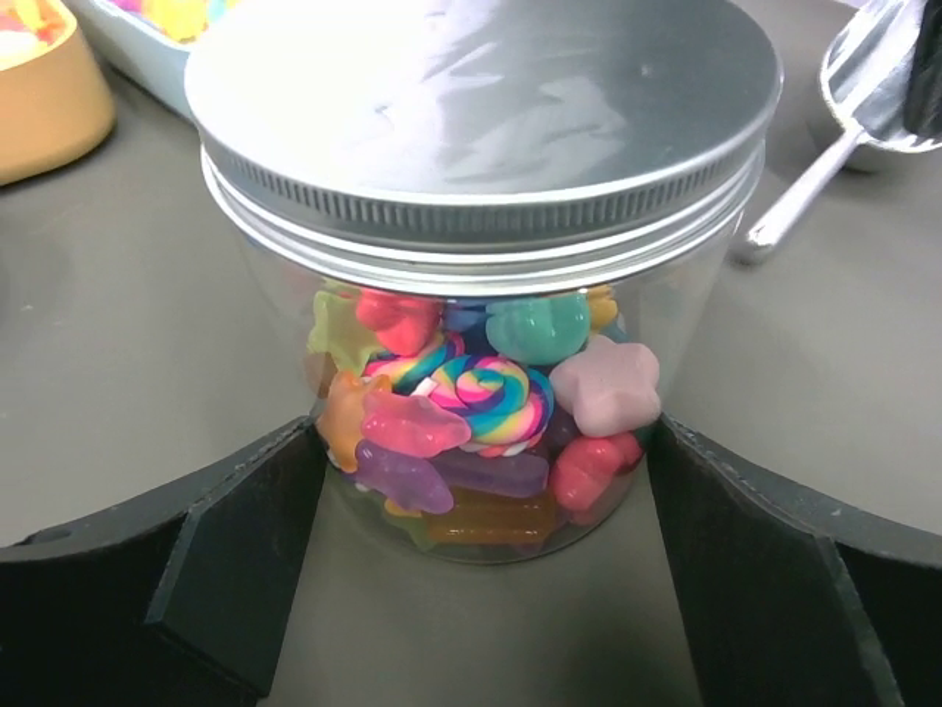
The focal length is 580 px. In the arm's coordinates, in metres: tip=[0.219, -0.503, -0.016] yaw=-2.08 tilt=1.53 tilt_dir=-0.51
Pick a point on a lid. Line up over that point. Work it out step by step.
Lid: pixel (417, 146)
Spot straight below the gripper: (482, 428)
Gap right in the picture ≈ -0.004 m
Gap up in the picture ≈ -0.008 m, after correcting for the viewing angle (in raw pixels, the point is above the landing spot)
Picture right, in the arm's axes = (cos(yaw), sin(yaw)) = (cos(-2.08), sin(-2.08)) = (-0.487, -0.873)
Picture up, in the arm's axes = (-sin(yaw), cos(yaw)) = (0.873, -0.487)
Move = gap right · picture right + gap up · picture up = -0.004 · (-0.487, -0.873) + (-0.008) · (0.873, -0.487) = (-0.005, 0.007) m
Target = tip + move = (0.219, -0.503) + (-0.005, 0.007) = (0.214, -0.496) m
Distance to move = √((-0.005)² + 0.007²) = 0.009 m
Lined up before moving (within 0.02 m)? 0.009 < 0.02, so yes
